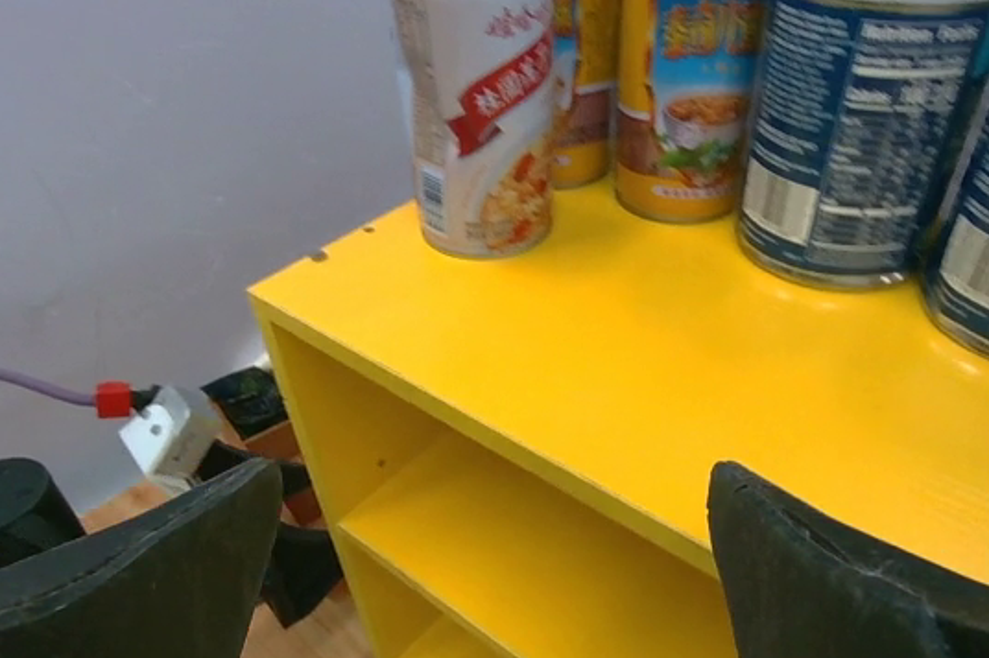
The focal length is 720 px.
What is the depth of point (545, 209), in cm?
33.2
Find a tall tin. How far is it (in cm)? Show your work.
Pixel: (476, 105)
Edges: (412, 103), (554, 100)
Apparent size = sqrt((554 - 412)^2 + (103 - 100)^2) = 142 px
Actual size: about 5.9 cm
Distance = focal length * actual size / apparent size = 720 * 5.9 / 142 = 29.9 cm
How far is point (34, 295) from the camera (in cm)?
61.8
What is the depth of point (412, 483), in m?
0.433
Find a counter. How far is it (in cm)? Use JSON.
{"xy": [639, 373], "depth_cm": 26.9}
